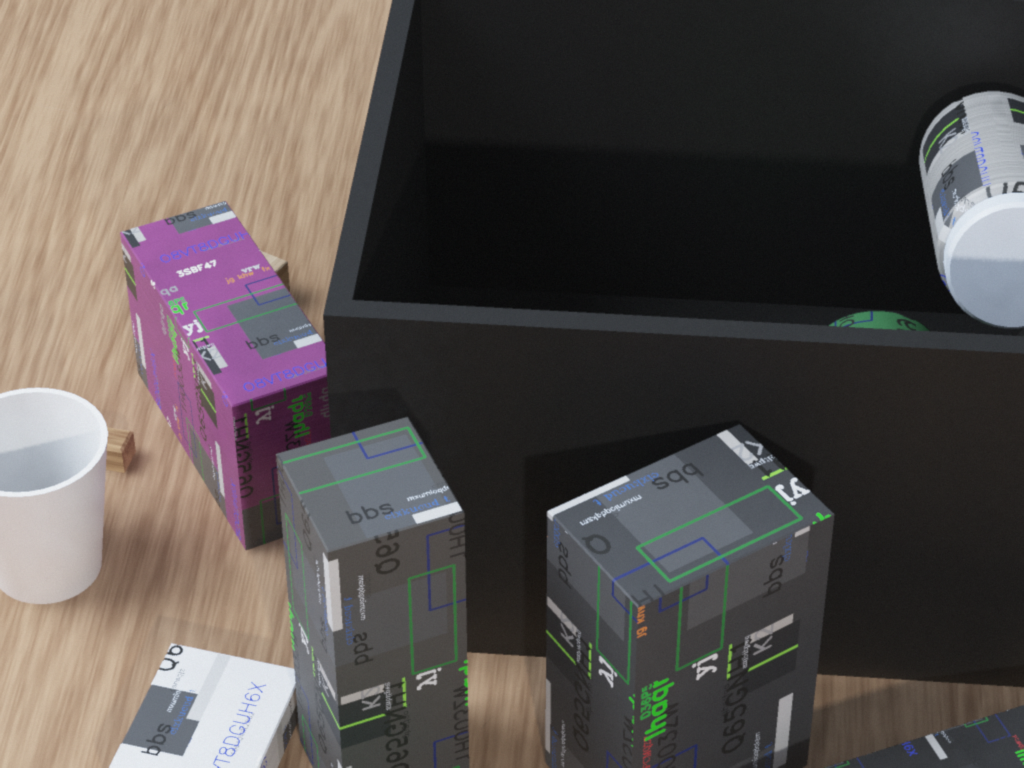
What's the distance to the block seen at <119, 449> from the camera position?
about 4.7 ft
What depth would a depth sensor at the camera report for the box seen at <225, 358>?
about 4.5 ft
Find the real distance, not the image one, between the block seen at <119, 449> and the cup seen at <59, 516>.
about 0.4 ft
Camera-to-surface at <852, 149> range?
about 4.9 ft
